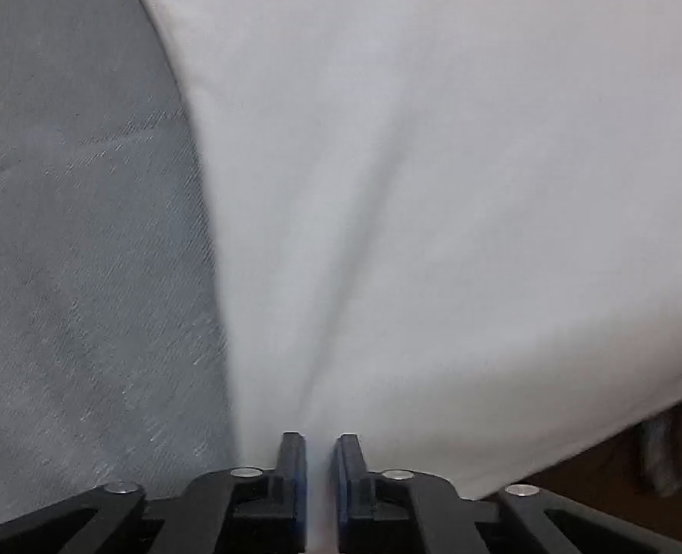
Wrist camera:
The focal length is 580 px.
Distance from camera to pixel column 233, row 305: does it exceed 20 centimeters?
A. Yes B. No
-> B
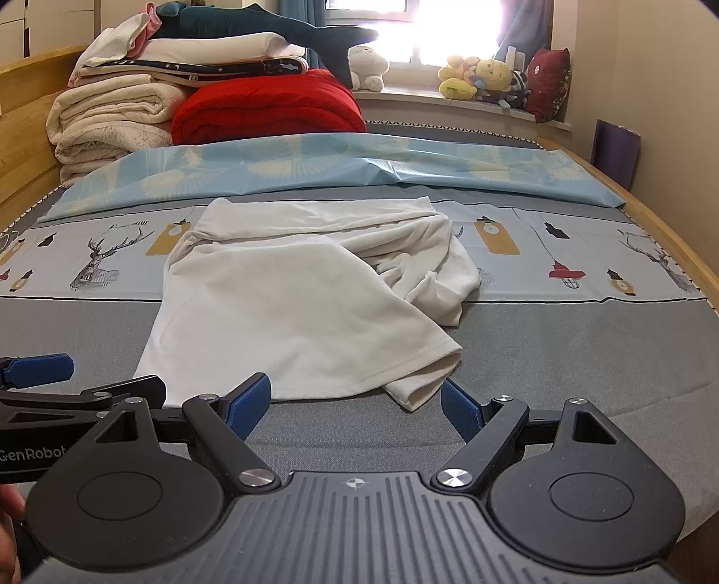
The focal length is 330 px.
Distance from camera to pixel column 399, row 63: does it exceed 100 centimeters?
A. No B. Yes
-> B
